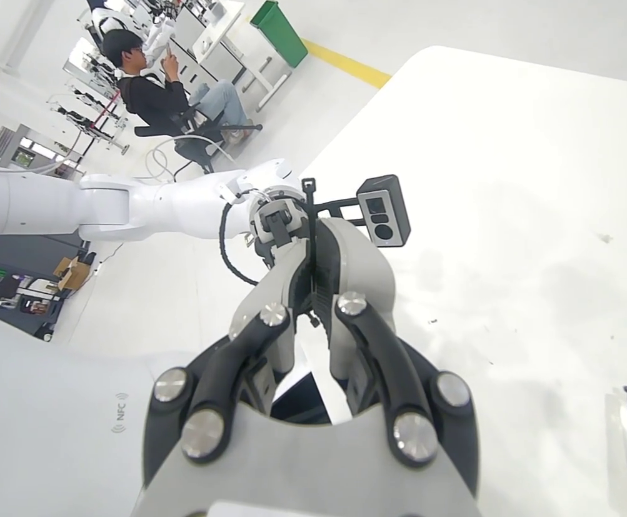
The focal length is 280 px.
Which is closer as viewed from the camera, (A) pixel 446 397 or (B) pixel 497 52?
(A) pixel 446 397

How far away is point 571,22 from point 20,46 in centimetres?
707.7

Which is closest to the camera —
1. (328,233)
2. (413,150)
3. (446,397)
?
(446,397)

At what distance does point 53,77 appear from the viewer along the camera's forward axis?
14.747 ft

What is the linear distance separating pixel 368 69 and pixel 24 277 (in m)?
4.766

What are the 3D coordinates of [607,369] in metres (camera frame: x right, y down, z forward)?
(0.286, 0.106, 0.283)

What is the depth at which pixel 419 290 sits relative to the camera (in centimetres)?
41.8

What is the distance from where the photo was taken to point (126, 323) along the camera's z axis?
258.5cm

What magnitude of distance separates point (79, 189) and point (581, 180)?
2.290 feet

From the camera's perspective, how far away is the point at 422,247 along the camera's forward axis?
0.437 meters

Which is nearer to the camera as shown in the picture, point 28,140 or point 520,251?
point 520,251

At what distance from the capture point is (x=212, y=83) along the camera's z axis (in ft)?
9.839

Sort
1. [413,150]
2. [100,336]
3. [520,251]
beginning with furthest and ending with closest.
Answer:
[100,336], [413,150], [520,251]

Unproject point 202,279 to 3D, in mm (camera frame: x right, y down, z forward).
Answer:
(-840, 142, 2109)

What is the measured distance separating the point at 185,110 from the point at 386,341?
7.894ft

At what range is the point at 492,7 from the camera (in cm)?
133.5

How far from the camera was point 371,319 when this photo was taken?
83 millimetres

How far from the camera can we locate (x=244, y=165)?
2.279m

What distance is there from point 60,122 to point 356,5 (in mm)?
5619

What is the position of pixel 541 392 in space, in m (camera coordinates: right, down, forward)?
(0.238, 0.138, 0.307)

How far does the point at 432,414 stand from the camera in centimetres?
6.9

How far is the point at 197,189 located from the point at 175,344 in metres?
1.909
